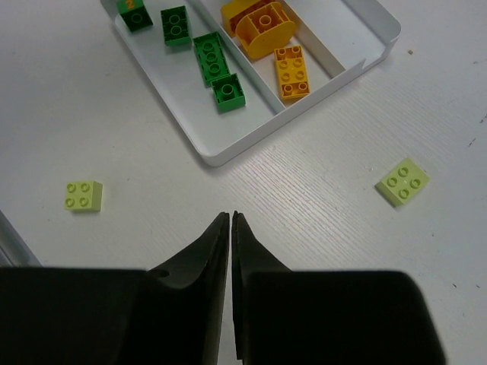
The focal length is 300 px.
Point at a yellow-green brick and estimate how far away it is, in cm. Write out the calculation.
Pixel: (406, 179)
Edges: (386, 199), (419, 168)
Apparent span = √((419 − 386)² + (199 − 168)²) = 45 px
Real span ≈ 4.4 cm
Distance = focal length × real span / apparent span = 300 × 4.4 / 45 = 29.3 cm
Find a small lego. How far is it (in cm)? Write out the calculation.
Pixel: (175, 19)
Edges: (163, 28), (189, 24)
Apparent span = √((189 − 163)² + (28 − 24)²) = 26 px
Real span ≈ 3.2 cm
Distance = focal length × real span / apparent span = 300 × 3.2 / 26 = 36.9 cm
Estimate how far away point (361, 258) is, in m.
0.305
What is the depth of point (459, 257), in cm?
29.8
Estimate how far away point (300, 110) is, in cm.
33.7
